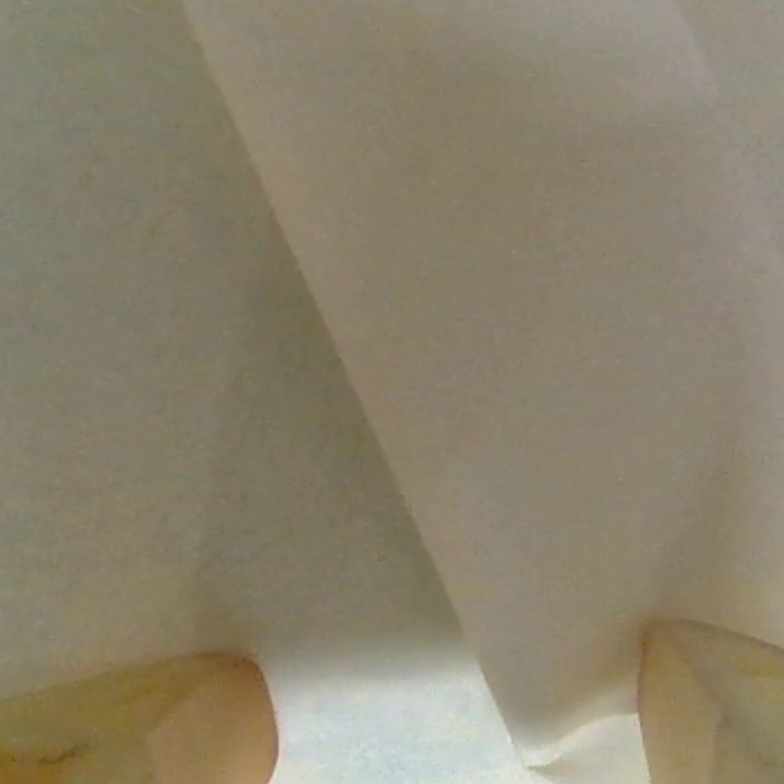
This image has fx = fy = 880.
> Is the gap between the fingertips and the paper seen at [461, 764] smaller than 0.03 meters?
yes
